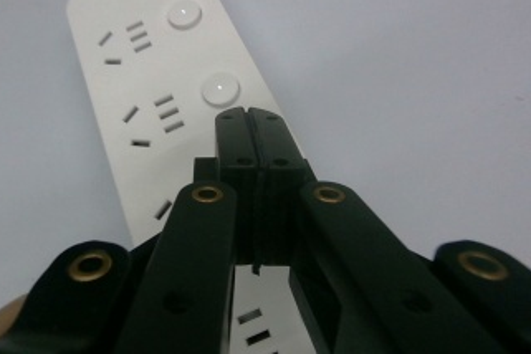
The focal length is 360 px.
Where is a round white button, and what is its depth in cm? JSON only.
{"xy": [219, 88], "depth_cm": 14.5}
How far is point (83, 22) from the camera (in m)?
0.174
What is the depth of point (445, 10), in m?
0.177
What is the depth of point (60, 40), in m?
0.214
